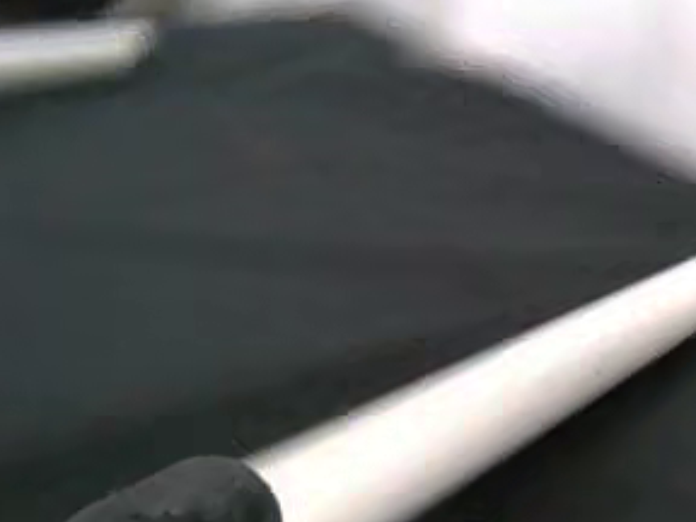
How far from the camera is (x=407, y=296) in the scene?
43.8 cm

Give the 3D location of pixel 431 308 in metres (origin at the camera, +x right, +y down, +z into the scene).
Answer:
(0.037, 0.021, 0.425)

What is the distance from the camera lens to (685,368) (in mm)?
382

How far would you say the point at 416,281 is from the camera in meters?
0.450

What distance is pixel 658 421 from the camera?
348 millimetres

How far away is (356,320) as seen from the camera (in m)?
0.417

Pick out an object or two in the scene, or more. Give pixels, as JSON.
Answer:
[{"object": "leg", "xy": [503, 402]}]

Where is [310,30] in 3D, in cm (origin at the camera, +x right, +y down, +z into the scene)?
(-2.8, -19.2, 87.6)

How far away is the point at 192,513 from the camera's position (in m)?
0.083

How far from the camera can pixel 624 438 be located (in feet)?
1.111

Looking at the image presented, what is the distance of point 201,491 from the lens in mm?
88
